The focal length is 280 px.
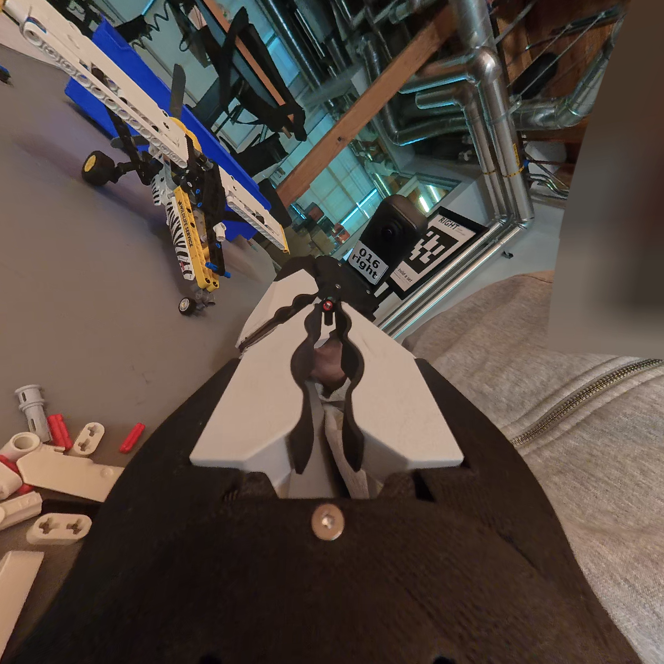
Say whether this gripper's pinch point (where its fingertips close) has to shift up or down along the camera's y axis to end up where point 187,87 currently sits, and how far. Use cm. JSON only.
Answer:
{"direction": "up", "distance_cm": 421.4}

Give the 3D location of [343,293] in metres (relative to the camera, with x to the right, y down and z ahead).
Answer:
(0.011, -0.035, 0.251)

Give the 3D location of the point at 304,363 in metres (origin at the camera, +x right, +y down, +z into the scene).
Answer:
(-0.010, 0.011, 0.100)

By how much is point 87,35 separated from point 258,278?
4.267 m

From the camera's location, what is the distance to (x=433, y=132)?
3214 millimetres

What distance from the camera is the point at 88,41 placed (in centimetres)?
19.6

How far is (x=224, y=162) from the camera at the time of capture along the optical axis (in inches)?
17.16

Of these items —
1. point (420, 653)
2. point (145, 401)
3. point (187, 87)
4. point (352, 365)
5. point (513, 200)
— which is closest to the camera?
point (420, 653)

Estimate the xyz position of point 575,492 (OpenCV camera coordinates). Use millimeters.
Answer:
(149, 99, 171)

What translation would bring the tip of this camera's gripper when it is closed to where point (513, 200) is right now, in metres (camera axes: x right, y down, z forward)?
(1.795, -1.288, 2.604)

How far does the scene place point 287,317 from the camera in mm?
207

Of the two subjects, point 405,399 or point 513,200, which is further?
point 513,200

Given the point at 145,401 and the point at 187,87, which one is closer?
the point at 145,401

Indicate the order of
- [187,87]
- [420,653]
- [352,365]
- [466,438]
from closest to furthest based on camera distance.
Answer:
[420,653]
[466,438]
[352,365]
[187,87]

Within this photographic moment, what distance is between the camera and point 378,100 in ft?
8.269

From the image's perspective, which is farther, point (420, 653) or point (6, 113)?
point (6, 113)

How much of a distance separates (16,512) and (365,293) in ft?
0.811

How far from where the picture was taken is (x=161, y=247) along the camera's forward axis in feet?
0.958

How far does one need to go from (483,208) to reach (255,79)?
9.127ft

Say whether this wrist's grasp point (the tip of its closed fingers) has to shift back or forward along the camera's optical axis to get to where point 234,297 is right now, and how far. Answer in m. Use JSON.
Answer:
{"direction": "forward", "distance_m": 0.198}

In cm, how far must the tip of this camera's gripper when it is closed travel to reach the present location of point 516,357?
20.4

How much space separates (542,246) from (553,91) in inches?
54.91

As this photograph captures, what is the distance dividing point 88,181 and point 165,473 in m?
0.331

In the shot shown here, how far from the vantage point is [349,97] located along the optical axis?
4586 millimetres

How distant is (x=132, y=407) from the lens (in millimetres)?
144

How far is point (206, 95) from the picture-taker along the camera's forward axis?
1374mm

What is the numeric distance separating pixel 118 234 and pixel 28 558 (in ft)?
0.799
